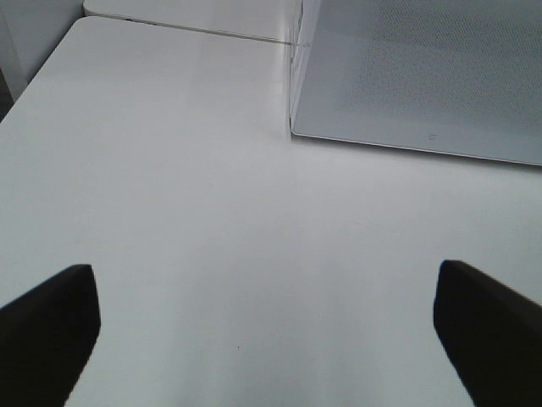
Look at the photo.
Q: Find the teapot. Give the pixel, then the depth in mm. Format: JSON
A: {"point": null, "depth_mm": null}
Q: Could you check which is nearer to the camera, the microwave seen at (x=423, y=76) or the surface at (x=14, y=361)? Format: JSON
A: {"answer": "surface at (x=14, y=361)"}
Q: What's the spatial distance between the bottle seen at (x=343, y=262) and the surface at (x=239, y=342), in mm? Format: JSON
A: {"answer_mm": null}
